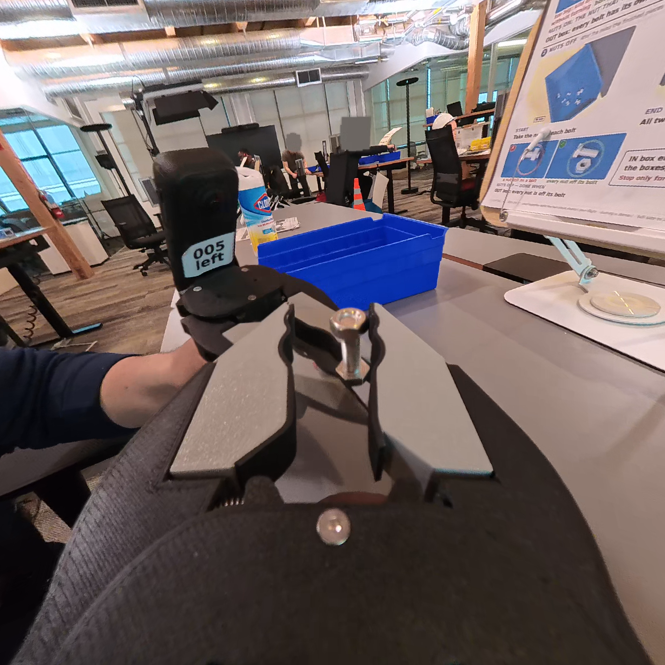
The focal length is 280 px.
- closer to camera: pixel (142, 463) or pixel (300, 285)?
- Pixel (142, 463).
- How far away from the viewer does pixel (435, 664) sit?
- 37 mm.
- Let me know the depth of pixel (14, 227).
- 4146 mm.
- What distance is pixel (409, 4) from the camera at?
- 3884 mm.
